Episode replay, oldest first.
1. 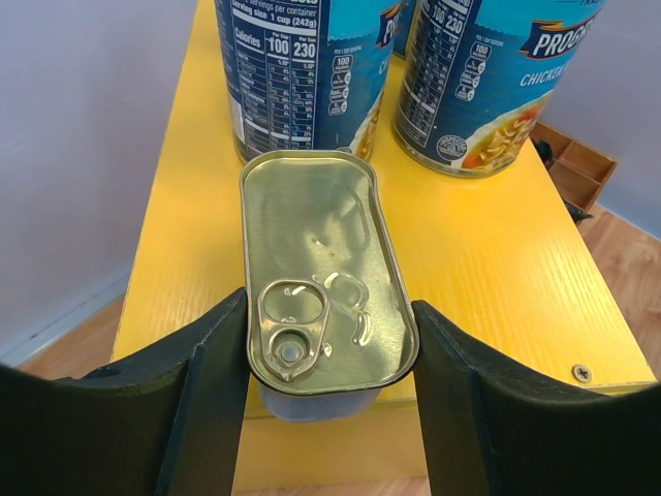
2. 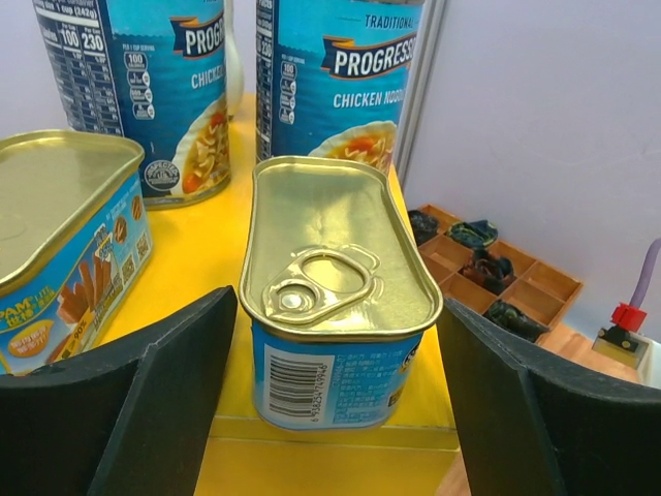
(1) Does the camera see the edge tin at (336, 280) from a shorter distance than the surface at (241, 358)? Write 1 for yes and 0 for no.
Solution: 1
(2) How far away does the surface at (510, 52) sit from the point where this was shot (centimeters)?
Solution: 68.3 cm
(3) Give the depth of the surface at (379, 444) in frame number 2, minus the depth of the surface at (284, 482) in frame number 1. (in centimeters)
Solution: -25.0 cm
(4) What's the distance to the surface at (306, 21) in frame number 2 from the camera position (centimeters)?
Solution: 17.7 cm
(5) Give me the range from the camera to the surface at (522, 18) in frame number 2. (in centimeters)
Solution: 65.3 cm
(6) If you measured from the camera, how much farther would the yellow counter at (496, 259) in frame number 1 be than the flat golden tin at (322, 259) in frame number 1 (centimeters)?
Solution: 6.9 cm
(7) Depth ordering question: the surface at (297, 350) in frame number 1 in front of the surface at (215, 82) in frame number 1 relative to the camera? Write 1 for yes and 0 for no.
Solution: 1
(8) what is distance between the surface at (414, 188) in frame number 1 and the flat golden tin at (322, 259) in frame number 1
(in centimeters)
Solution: 11.4 cm
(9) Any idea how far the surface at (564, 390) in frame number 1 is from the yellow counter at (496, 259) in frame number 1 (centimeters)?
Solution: 15.1 cm
